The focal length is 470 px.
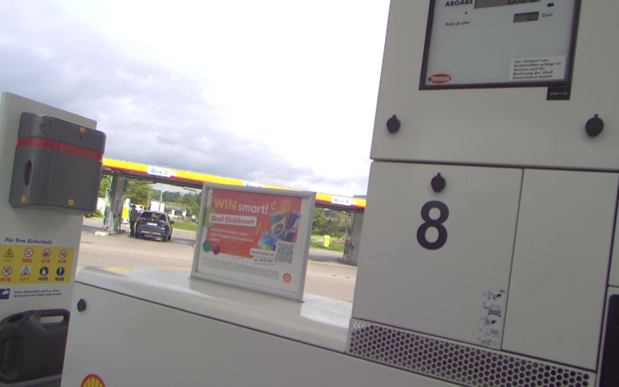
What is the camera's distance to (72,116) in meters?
2.20

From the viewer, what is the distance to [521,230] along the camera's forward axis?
2690 cm

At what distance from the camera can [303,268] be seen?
22211 millimetres

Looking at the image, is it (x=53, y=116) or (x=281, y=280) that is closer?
(x=53, y=116)

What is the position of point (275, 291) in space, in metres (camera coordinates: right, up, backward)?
(-0.95, -2.68, -13.00)

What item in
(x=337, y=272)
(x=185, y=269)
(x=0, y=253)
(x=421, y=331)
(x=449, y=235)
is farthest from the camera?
(x=449, y=235)

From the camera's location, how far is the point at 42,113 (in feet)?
6.90

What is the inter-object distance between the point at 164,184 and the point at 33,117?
1134 inches

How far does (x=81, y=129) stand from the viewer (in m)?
2.23

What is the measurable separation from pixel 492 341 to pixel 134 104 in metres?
8.66

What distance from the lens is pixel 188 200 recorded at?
138cm

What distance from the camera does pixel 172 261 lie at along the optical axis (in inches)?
659

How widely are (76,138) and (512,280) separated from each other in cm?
2840

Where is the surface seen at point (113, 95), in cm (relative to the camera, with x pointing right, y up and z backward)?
(-87, 41, -212)

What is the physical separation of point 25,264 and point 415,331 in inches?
374

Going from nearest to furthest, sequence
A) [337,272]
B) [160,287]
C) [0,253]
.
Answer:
[160,287]
[0,253]
[337,272]

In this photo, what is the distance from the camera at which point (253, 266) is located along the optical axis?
18.8 metres

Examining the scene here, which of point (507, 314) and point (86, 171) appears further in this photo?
point (507, 314)

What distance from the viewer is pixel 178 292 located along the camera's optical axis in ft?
34.4

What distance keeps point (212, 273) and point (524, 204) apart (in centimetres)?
1759

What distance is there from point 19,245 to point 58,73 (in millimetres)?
15784

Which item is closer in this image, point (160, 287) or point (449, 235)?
point (160, 287)

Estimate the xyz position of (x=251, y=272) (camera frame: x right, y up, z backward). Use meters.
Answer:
(-2.07, -2.77, -16.64)
